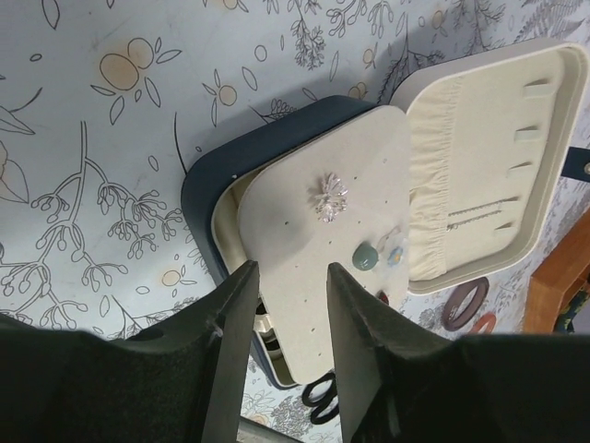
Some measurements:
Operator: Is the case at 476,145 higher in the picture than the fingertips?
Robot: Yes
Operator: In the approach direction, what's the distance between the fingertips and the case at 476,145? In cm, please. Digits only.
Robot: 8.9
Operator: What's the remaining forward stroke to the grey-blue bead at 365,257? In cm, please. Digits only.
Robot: 2.9
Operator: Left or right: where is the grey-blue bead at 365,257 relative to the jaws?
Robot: right
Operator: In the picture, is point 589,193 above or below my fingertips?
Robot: Above
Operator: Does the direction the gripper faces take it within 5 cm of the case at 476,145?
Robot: No
